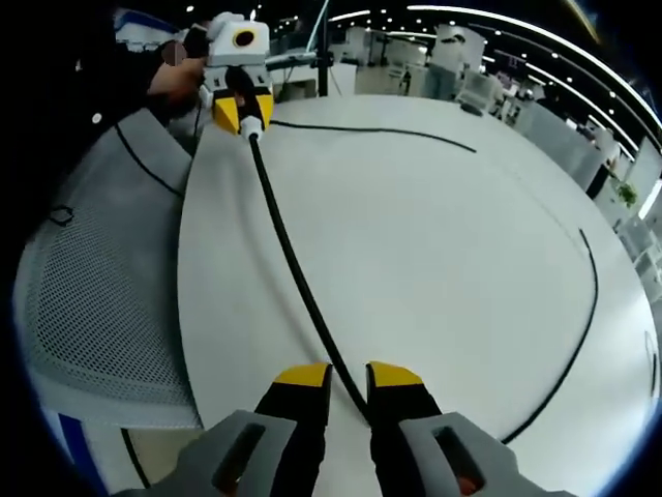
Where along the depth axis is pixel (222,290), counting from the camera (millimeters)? About 175 millimeters.
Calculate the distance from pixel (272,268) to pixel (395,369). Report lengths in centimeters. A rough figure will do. Close to 14 centimeters.
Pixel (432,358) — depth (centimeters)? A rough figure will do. That's 15 centimeters.
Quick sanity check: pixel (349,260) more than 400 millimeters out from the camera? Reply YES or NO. NO.
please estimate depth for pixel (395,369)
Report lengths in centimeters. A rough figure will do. Around 9 centimeters.
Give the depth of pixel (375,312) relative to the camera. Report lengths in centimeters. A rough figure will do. 17 centimeters, roughly.
